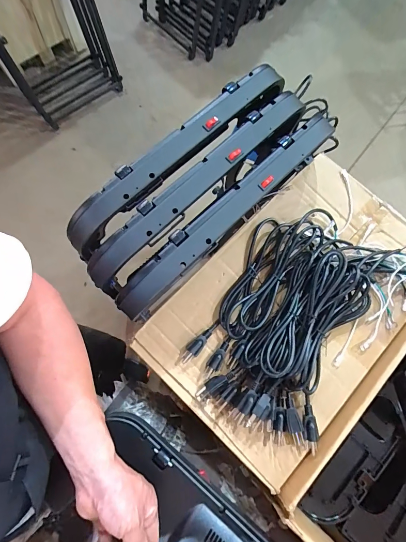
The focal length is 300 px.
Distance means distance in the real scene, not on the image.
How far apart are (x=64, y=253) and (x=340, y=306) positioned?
168.9 cm

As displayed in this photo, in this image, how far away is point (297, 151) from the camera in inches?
18.42

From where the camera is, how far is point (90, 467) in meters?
0.376

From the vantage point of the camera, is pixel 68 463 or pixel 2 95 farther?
pixel 2 95

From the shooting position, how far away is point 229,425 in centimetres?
48.5

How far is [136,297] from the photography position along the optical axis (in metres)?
0.420

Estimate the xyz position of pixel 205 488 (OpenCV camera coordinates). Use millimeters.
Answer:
(4, 340, 466)

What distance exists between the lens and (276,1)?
66.85 inches

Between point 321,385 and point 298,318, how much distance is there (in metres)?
0.124

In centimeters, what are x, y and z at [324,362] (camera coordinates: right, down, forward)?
(21.2, 16.0, 52.1)

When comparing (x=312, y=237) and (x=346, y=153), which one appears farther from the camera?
(x=346, y=153)

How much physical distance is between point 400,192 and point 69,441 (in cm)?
197.8

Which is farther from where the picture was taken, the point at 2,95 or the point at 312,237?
the point at 2,95

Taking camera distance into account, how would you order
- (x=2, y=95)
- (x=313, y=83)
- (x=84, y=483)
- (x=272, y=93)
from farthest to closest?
(x=2, y=95), (x=313, y=83), (x=272, y=93), (x=84, y=483)

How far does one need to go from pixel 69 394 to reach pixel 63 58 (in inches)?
94.67

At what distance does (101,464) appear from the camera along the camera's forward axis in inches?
14.86

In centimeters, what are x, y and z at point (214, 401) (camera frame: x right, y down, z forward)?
(1.9, 21.8, 49.9)

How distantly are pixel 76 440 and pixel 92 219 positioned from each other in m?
0.301

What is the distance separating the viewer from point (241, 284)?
54.9 centimetres

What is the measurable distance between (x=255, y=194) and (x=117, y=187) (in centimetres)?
20.5

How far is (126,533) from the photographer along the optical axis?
362 millimetres

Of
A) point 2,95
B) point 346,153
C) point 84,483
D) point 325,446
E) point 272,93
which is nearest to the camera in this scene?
point 84,483

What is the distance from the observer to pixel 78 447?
0.380 meters
